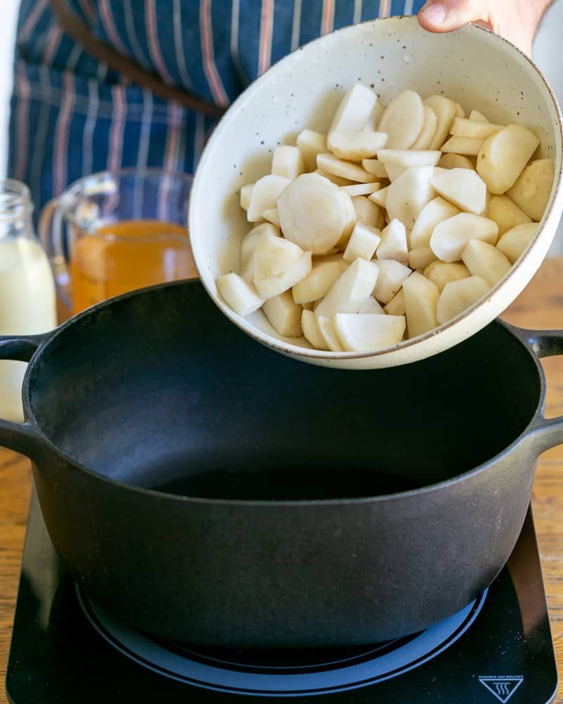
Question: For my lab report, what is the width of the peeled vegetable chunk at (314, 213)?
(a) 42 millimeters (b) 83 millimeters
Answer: a

